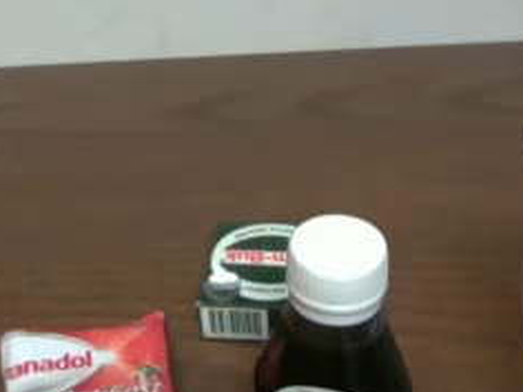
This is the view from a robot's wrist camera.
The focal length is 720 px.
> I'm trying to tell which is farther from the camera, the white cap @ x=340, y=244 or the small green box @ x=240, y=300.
small green box
